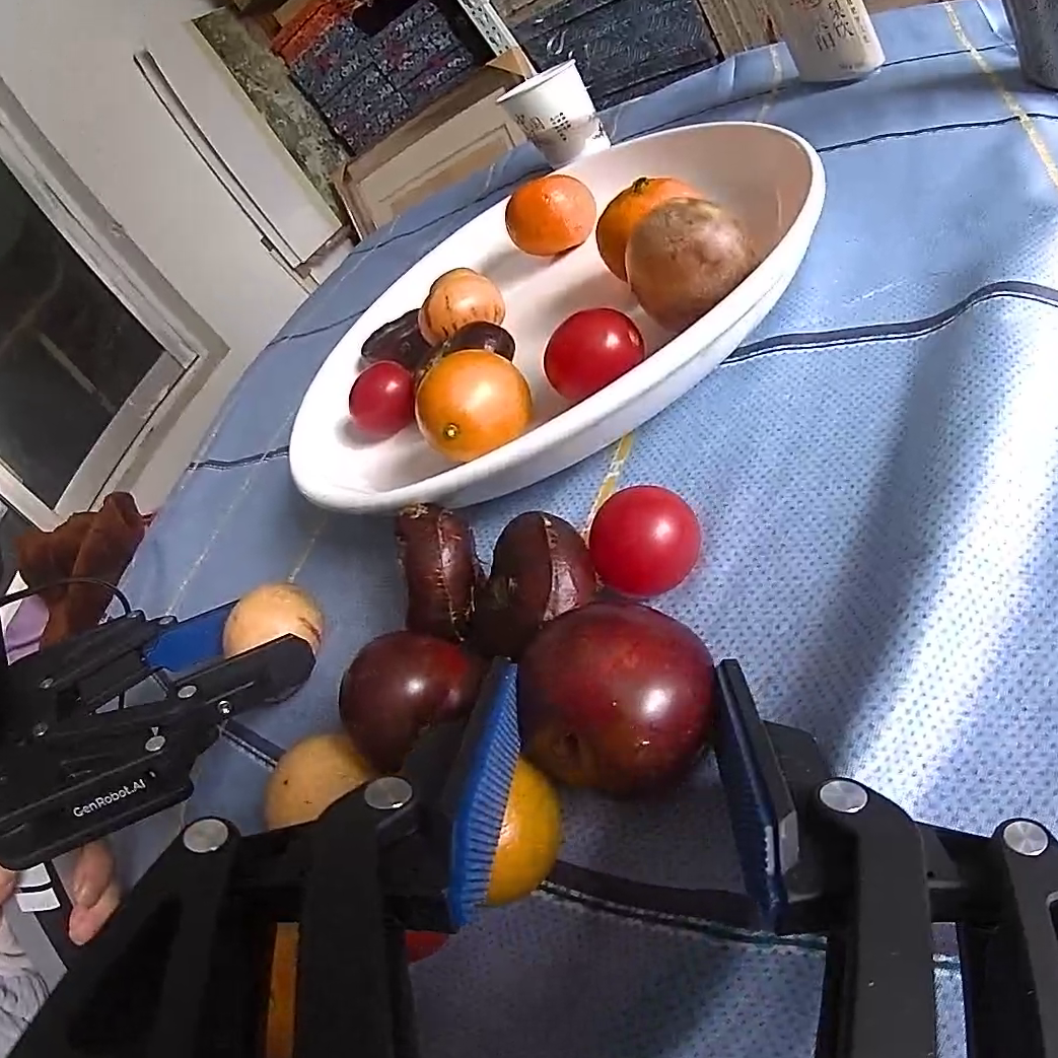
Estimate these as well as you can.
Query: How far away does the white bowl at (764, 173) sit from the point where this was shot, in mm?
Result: It's 232 mm away.
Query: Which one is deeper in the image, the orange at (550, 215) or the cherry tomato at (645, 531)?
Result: The orange.
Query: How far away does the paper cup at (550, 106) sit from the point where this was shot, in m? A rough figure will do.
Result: I'd estimate 0.41 m.
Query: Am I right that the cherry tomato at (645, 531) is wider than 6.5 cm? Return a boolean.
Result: false
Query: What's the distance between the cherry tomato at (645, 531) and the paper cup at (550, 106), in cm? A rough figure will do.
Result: About 42 cm, straight-line.
